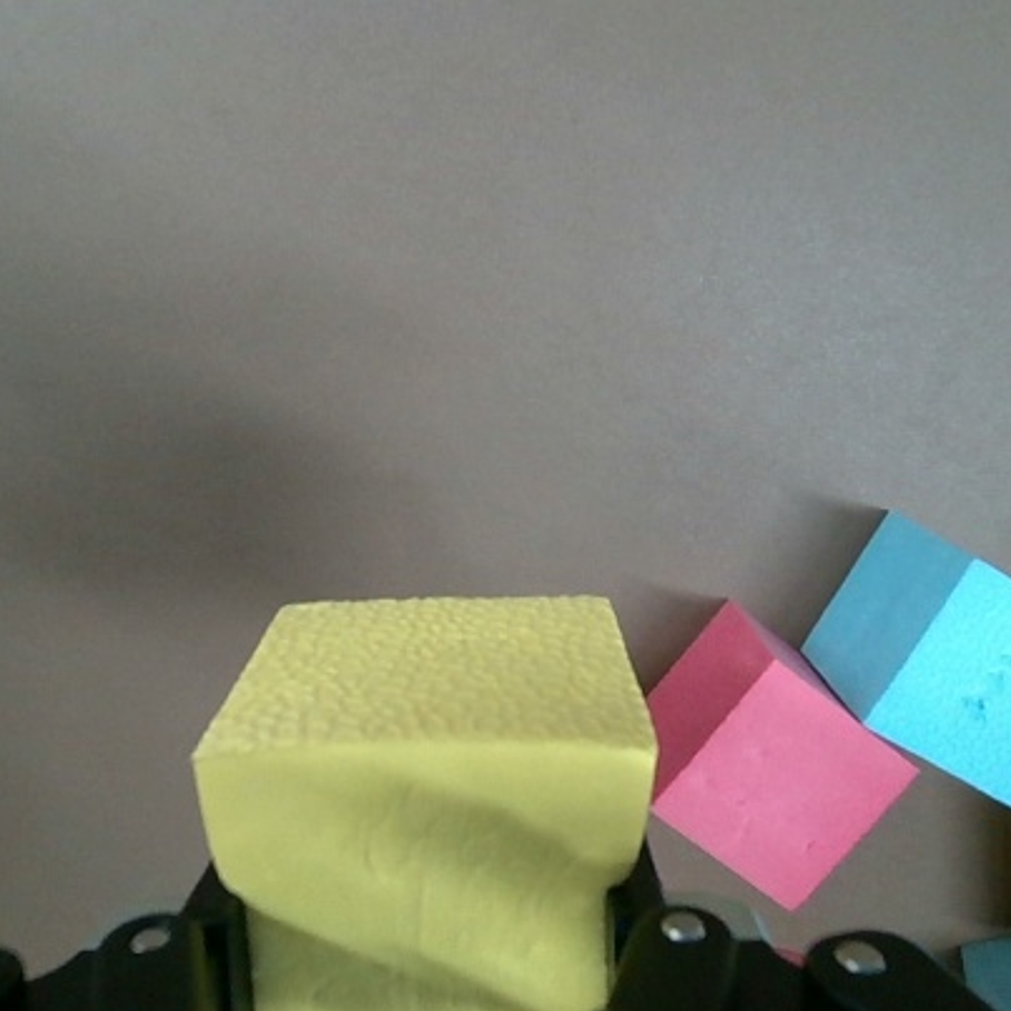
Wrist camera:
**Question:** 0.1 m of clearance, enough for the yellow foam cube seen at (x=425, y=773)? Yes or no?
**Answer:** Yes

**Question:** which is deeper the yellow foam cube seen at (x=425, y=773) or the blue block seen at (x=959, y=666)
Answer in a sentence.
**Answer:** My answer is the blue block.

